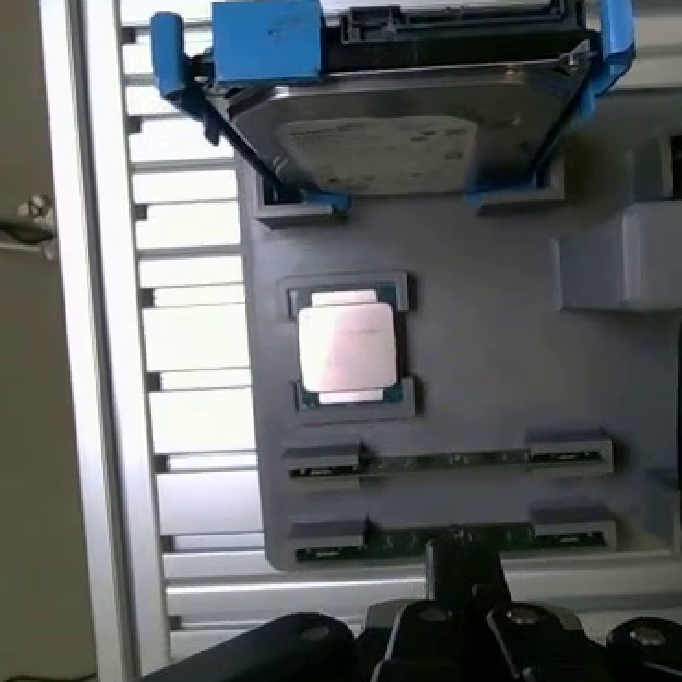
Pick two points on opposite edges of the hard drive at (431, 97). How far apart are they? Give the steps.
Real span ≈ 11.3 cm
Opposite edges: (182, 108), (605, 91)
Span in pixels = √((605 - 182)² + (108 - 91)²) = 423 px
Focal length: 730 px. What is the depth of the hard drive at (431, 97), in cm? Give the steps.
Depth = focal length × real span / span in pixels = 730 × 11.3 / 423 = 19.5 cm
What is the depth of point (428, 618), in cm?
11.1
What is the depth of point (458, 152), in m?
0.249
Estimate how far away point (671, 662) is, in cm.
9.7
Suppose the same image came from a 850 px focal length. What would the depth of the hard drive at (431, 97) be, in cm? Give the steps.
Depth = focal length × real span / span in pixels = 850 × 11.3 / 423 = 22.7 cm
